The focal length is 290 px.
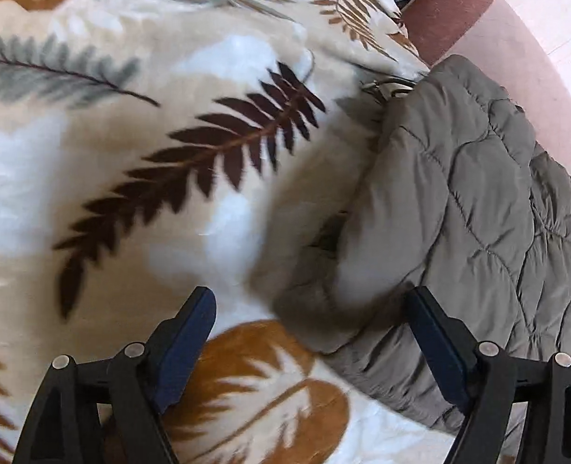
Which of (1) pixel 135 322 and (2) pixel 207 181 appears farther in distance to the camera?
(2) pixel 207 181

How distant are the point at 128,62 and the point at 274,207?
0.141 metres

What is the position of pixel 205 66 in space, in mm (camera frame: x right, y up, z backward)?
(-50, 97, -146)

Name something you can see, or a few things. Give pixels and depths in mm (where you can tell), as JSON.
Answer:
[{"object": "grey quilted jacket", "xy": [469, 237]}, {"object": "pink bolster", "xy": [525, 54], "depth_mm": 311}, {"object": "leaf-print blanket", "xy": [127, 124], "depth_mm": 138}]

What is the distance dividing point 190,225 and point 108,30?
0.166 metres

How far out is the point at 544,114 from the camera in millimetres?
349

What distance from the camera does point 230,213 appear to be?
14.9cm

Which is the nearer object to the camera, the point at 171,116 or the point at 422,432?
the point at 171,116

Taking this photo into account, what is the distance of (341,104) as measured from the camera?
217 mm

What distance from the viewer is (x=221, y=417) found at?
127 millimetres

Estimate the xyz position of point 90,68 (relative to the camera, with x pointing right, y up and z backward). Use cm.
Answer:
(-13.3, 10.3, -13.5)

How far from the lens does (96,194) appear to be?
4.91 inches

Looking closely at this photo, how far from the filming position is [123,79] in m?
0.144

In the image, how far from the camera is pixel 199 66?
14.6 cm

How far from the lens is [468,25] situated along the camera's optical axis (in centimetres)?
32.1

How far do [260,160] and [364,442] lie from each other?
7.86 inches

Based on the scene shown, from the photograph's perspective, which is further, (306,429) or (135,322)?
(306,429)
